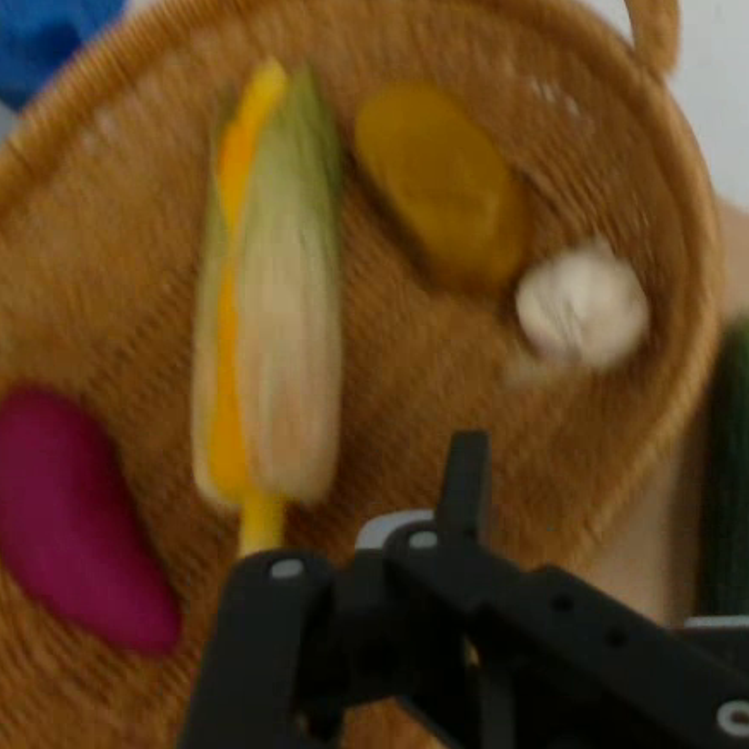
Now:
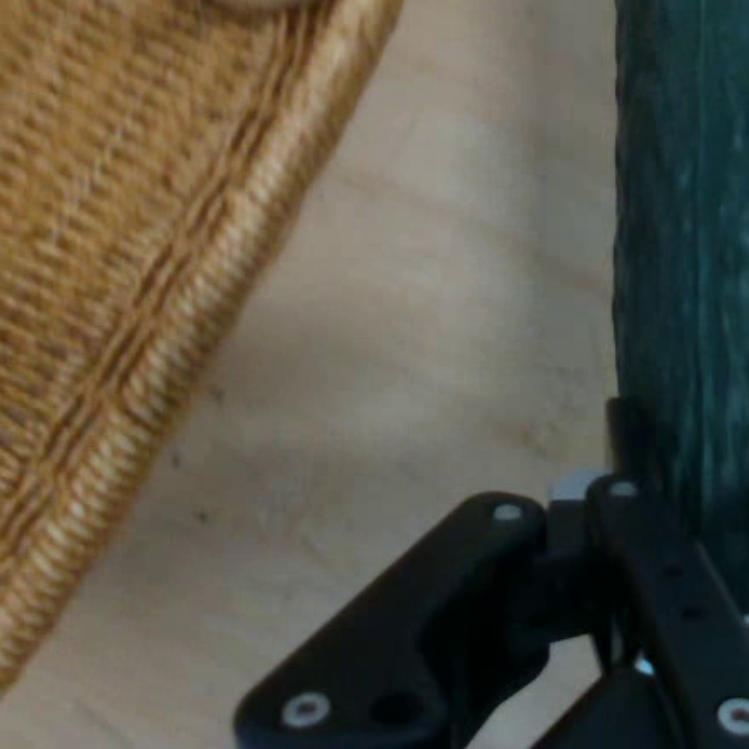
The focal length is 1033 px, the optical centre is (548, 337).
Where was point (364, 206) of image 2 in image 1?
hidden
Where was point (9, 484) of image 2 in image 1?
hidden
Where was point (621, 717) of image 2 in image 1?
on the gripper
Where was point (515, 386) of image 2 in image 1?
hidden
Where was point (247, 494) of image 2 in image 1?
hidden
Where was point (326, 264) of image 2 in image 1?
hidden
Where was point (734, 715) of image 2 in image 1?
on the gripper
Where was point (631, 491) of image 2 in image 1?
on the gripper
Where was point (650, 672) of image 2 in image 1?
on the gripper
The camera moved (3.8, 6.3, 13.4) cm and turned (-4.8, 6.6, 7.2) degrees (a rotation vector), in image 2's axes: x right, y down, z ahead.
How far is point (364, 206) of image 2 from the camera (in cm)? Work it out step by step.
Same point in image 1: hidden, so can't triangulate
Estimated depth ≈ 27.3 cm
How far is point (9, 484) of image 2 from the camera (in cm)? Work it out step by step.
Same point in image 1: hidden, so can't triangulate
Estimated depth ≈ 25.7 cm
